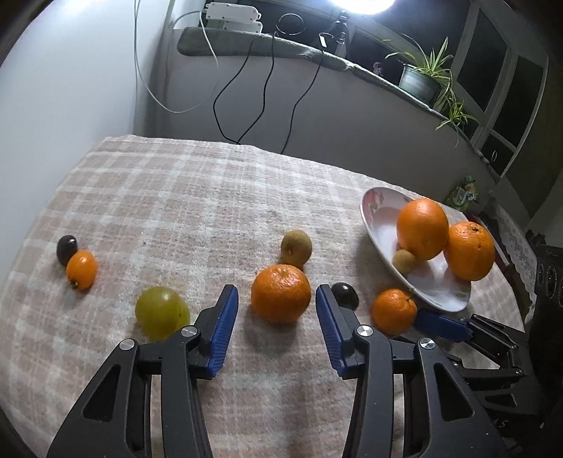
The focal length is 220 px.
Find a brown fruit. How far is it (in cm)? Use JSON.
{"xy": [296, 247], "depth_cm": 16.3}
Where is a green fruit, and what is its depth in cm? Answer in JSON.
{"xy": [162, 313], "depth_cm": 9.7}
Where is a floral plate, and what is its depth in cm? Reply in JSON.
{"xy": [384, 226], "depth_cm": 23.5}
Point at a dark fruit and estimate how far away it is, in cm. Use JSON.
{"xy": [347, 294], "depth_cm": 14.5}
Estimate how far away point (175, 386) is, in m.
0.048
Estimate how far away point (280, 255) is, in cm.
17.9
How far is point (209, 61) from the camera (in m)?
0.363
